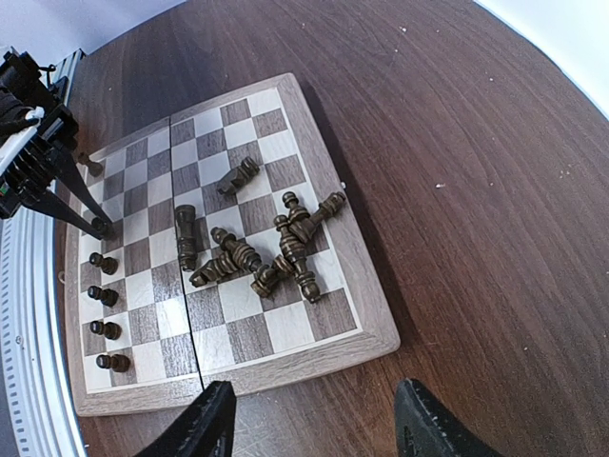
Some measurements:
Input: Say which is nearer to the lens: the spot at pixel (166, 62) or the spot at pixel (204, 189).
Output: Between the spot at pixel (166, 62) and the spot at pixel (204, 189), the one that comes first in depth is the spot at pixel (204, 189).
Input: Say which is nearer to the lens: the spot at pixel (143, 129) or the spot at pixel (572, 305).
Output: Between the spot at pixel (143, 129) and the spot at pixel (572, 305), the one that comes first in depth is the spot at pixel (572, 305).
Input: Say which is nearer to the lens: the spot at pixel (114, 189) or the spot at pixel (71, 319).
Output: Between the spot at pixel (114, 189) and the spot at pixel (71, 319), the one that comes first in depth is the spot at pixel (71, 319).
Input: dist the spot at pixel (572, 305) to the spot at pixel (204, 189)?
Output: The spot at pixel (204, 189) lies at a distance from the spot at pixel (572, 305) of about 34.1 centimeters.
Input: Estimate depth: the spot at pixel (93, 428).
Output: The spot at pixel (93, 428) sits 21.8 centimeters from the camera.
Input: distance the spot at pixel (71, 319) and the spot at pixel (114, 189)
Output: As the crow flies, the spot at pixel (71, 319) to the spot at pixel (114, 189) is 13.8 centimeters.
